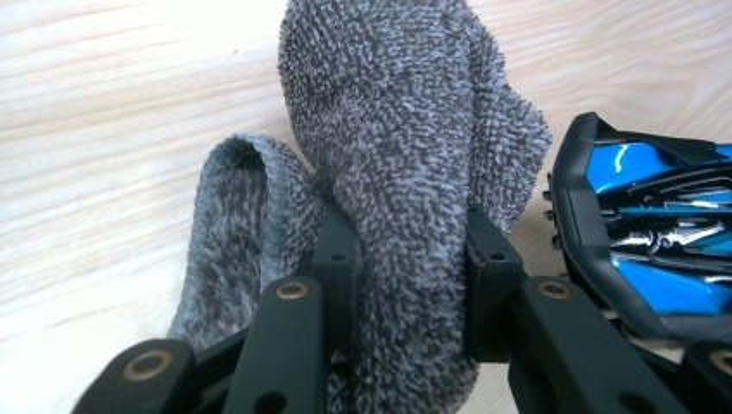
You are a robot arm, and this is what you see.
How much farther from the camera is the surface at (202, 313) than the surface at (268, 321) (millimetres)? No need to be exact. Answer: 38
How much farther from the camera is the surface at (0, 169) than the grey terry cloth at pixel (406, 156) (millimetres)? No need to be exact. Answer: 36
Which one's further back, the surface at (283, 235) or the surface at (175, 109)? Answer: surface at (175, 109)
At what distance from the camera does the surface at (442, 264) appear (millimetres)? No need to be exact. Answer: 74
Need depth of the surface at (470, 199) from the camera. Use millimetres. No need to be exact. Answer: 93
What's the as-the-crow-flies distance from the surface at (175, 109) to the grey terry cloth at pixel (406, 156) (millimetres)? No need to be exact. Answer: 101
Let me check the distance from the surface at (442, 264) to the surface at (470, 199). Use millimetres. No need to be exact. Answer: 26
